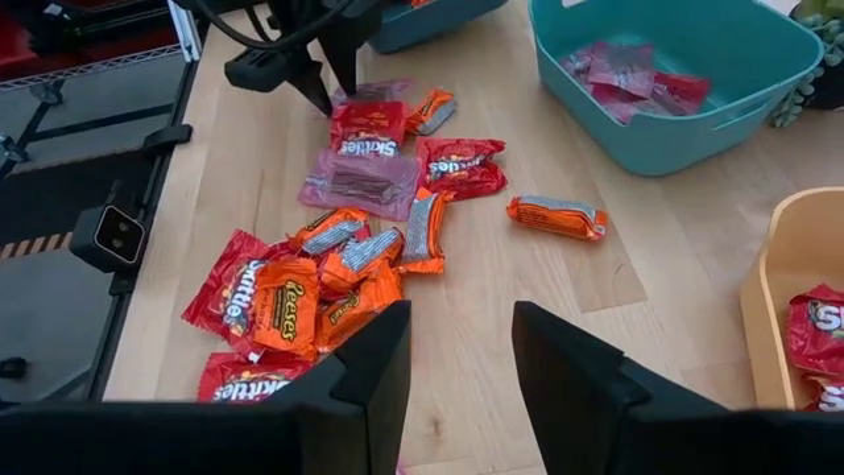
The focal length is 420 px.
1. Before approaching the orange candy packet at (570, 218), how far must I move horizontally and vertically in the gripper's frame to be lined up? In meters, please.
In the gripper frame, pointing the fingers straight at the orange candy packet at (570, 218) calls for a shift of 0.100 m right and 0.042 m down.
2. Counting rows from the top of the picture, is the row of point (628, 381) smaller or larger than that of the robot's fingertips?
The row number is larger for point (628, 381).
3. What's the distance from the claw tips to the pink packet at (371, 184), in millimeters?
The pink packet at (371, 184) lies roughly 299 mm from the fingertips.
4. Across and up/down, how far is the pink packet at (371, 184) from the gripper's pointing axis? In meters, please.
The sideways and vertical offset from the gripper's axis to the pink packet at (371, 184) is 0.061 m left and 0.033 m down.
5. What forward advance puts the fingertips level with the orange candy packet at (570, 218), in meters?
The forward offset of the orange candy packet at (570, 218) from the gripper's fingertips along the gripper's axis is 0.213 m.
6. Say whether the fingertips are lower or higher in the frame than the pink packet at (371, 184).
In the frame, the fingertips appear lower than the pink packet at (371, 184).
